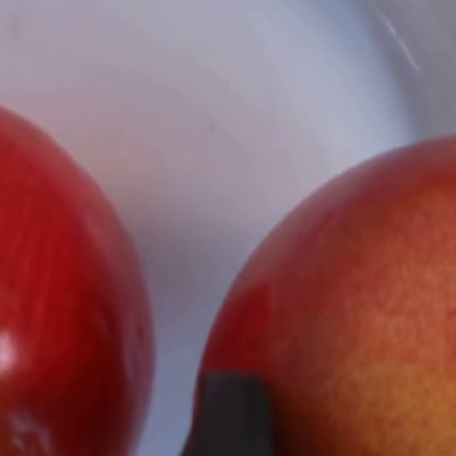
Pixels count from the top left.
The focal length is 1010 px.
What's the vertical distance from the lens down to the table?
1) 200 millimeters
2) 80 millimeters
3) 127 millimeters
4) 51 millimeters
1
